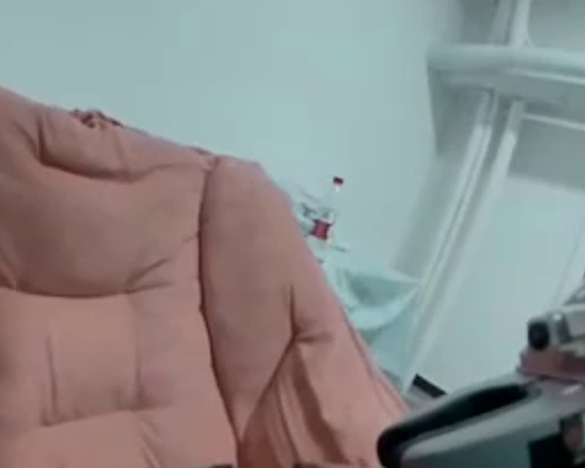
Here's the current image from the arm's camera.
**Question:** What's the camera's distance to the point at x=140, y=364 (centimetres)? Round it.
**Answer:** roughly 35 cm

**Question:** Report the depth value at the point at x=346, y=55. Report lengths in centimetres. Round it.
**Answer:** roughly 151 cm

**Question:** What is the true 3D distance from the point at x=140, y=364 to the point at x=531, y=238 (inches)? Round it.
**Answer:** roughly 88 in

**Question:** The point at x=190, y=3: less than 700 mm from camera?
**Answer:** nope

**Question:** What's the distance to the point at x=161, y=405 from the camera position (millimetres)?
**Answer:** roughly 349 mm

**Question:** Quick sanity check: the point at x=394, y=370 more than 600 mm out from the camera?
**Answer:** yep

